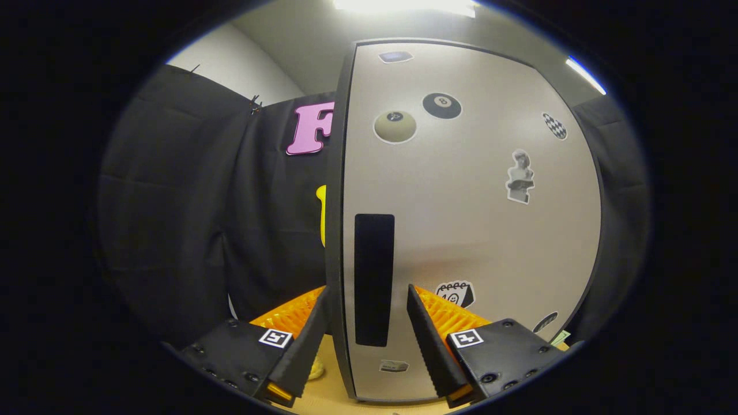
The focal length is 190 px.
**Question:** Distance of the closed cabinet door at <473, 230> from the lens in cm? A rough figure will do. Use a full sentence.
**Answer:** The estimated depth of the closed cabinet door at <473, 230> from the camera is 14 cm.

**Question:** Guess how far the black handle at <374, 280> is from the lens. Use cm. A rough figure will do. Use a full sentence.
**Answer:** Seen from the camera, the black handle at <374, 280> lies at a depth of 15 cm.

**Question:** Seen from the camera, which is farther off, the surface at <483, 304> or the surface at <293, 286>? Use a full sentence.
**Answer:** Ranking the surface at <483, 304> and the surface at <293, 286> by depth, the farther comes out as the surface at <293, 286>.

